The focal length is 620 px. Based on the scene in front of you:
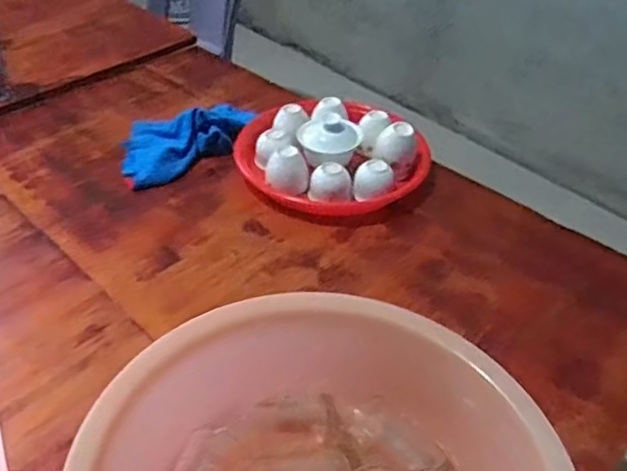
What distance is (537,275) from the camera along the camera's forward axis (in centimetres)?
71.3

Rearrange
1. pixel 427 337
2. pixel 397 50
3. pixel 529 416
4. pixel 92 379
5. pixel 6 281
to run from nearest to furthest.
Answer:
pixel 529 416, pixel 427 337, pixel 92 379, pixel 6 281, pixel 397 50

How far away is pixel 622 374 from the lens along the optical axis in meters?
0.596

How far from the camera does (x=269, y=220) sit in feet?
2.460

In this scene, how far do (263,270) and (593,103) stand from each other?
1.204 meters

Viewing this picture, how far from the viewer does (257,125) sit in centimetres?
84.8

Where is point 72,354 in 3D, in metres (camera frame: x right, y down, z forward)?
(-0.238, 0.117, 0.589)

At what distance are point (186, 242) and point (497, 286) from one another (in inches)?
13.96

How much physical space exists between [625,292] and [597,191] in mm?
1111

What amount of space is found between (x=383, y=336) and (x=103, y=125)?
591mm

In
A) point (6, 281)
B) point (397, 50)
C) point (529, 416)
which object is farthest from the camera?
point (397, 50)

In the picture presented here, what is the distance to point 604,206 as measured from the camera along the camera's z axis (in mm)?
1689

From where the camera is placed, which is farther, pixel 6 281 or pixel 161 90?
pixel 161 90

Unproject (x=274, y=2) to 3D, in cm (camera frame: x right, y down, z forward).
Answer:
(-14.2, -82.8, 227.0)

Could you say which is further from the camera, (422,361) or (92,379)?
(92,379)

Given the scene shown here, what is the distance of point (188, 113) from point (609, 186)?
1216 mm

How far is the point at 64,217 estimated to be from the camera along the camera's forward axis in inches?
29.61

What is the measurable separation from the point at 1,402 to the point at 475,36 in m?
1.604

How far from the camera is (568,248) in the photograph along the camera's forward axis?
0.732 m

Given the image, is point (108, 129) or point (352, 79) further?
point (352, 79)

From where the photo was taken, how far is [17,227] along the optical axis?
72.5 centimetres

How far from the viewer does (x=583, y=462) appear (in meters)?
0.549

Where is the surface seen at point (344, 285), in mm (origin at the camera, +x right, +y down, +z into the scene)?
(34, 56, 695)
